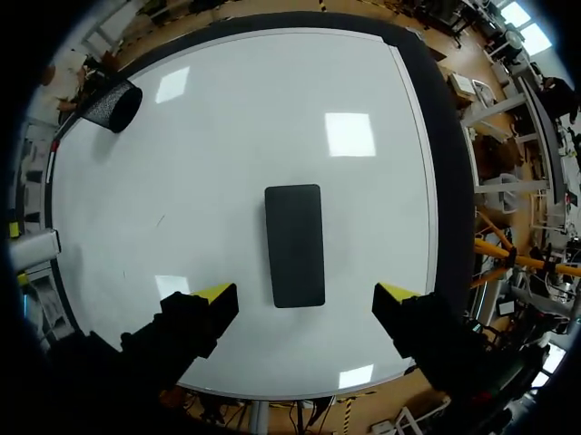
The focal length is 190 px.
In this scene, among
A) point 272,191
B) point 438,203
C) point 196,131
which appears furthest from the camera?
point 438,203

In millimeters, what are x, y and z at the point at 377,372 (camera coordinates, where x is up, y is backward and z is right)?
(-252, -215, 123)

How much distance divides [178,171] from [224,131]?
7.2 centimetres

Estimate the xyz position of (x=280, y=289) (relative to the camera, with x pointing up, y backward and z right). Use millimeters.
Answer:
(-63, -159, -18)

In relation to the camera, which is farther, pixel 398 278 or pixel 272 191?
pixel 398 278

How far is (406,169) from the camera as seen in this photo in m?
0.199

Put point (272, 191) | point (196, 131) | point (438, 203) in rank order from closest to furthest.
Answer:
point (272, 191), point (196, 131), point (438, 203)

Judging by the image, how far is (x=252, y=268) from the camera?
0.643 ft

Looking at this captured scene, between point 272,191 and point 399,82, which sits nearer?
point 272,191

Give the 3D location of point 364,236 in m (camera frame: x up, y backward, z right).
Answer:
(-0.021, -0.200, 0.069)

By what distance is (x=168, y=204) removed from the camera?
186mm

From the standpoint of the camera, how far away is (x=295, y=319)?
7.95 inches

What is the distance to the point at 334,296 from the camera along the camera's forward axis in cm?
20.3

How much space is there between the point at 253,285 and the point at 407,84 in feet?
1.102

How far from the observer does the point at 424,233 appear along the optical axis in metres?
0.205

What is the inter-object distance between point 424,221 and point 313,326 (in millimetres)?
188

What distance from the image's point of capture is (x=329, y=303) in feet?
0.665

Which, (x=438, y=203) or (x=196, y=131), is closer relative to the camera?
(x=196, y=131)

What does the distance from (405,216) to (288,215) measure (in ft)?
0.462

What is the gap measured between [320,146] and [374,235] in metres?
0.114

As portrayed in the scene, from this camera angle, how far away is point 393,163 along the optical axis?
0.198m

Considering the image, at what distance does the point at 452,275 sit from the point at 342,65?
343 millimetres

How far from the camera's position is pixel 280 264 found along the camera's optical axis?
0.516 ft
